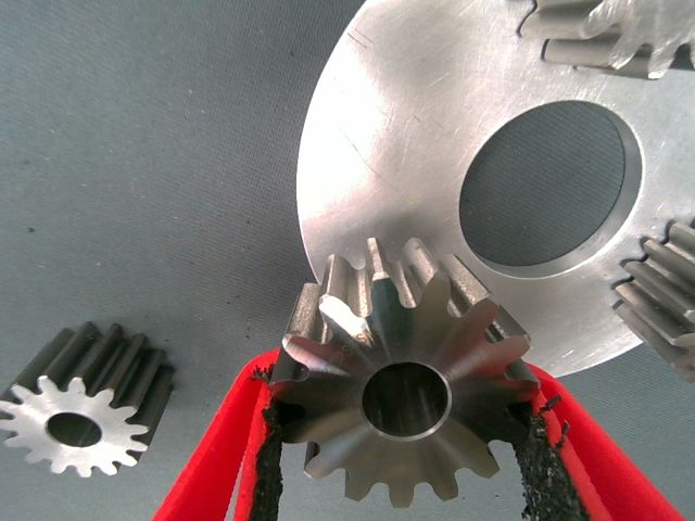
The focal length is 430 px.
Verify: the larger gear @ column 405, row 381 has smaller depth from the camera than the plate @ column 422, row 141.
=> yes
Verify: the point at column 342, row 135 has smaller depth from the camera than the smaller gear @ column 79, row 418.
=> yes
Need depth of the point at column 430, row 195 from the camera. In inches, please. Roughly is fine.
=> 5 inches
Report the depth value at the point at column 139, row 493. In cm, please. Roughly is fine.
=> 18 centimetres
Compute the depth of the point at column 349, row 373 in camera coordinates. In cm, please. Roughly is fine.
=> 7 centimetres
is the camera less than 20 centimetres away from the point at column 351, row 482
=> yes
